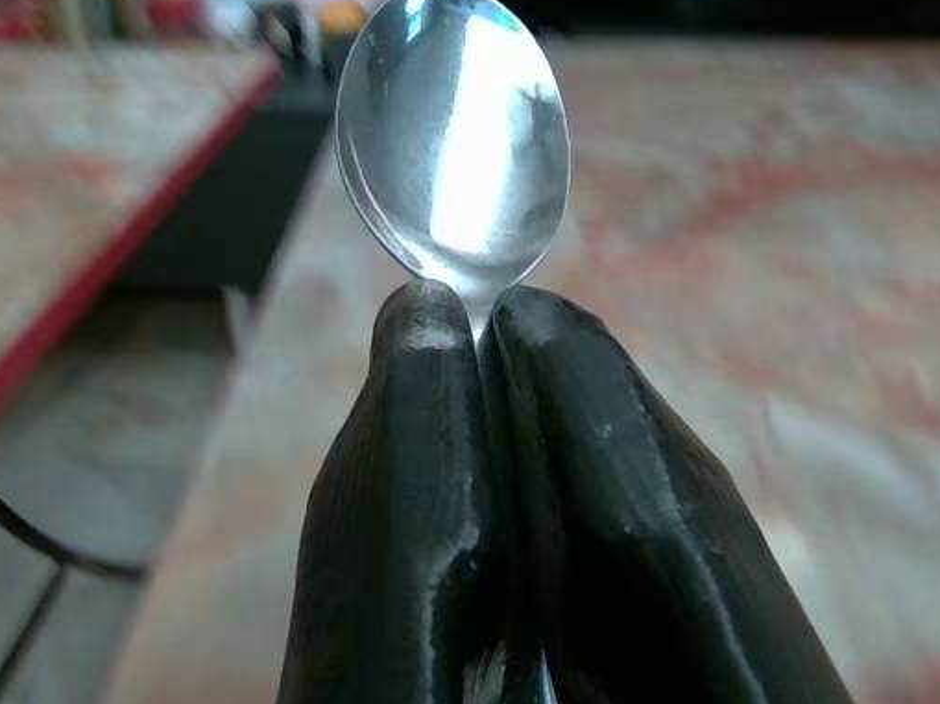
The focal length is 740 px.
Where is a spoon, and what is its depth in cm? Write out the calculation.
Position in the image: (453, 128)
Edge pixels: (357, 39), (552, 234)
Apparent size = sqrt((552 - 357)**2 + (234 - 39)**2) = 276 px
Physical size ~ 4.6 cm
Depth = focal length * physical size / apparent size = 740 * 4.6 / 276 = 12.3 cm
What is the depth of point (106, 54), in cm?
88.0
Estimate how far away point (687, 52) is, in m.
0.90
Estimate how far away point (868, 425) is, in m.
0.27
